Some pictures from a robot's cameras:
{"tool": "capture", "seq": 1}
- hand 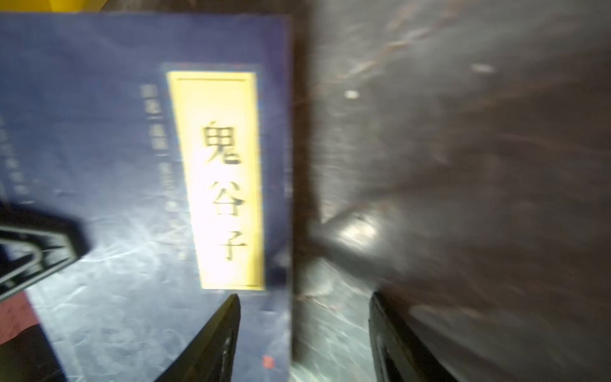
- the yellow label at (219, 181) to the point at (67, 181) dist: 6.4 cm
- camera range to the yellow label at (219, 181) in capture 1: 8.4 cm
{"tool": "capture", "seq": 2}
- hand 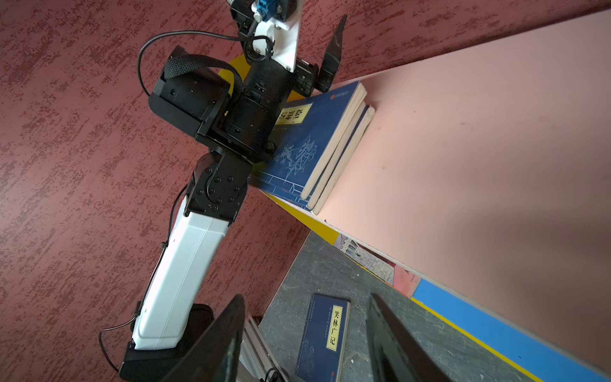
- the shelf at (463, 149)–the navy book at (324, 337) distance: 56.6 cm
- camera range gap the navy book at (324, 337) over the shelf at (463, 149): 40.2 cm
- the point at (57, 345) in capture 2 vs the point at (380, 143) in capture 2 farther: the point at (57, 345) in capture 2
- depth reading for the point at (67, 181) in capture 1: 8.8 cm
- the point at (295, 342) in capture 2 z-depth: 61.5 cm
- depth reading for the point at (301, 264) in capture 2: 75.6 cm
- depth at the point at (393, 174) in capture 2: 18.4 cm
